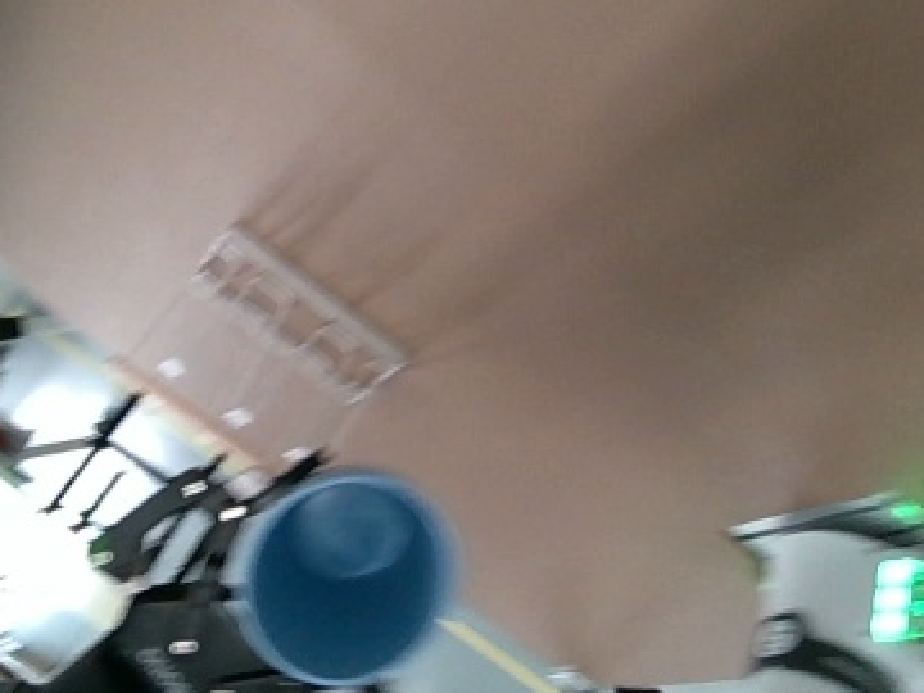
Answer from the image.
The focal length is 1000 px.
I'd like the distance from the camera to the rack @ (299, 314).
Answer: It's about 1093 mm away.
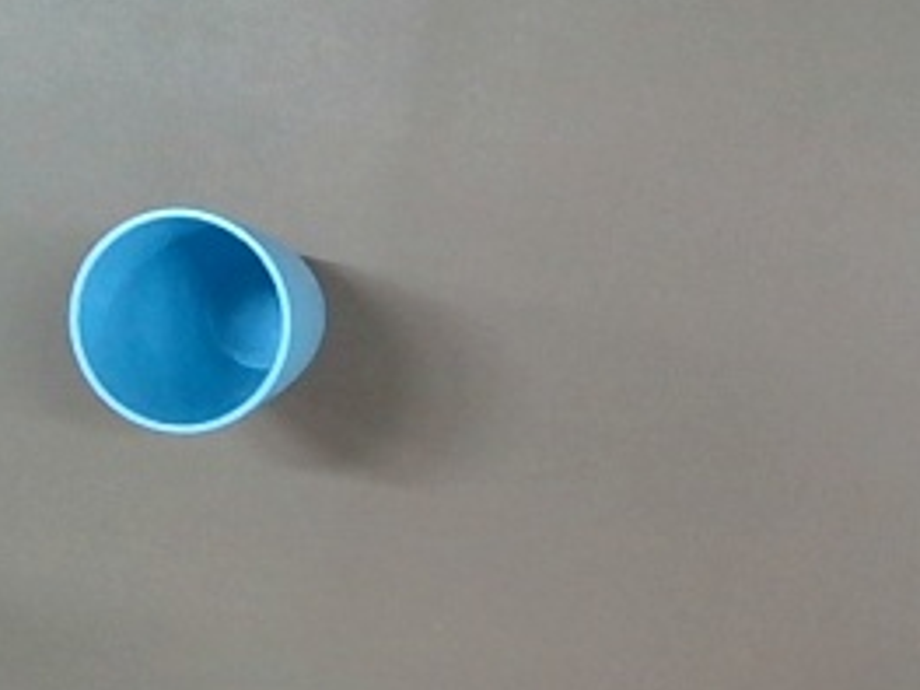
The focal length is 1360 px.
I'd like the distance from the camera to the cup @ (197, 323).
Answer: It's about 570 mm away.
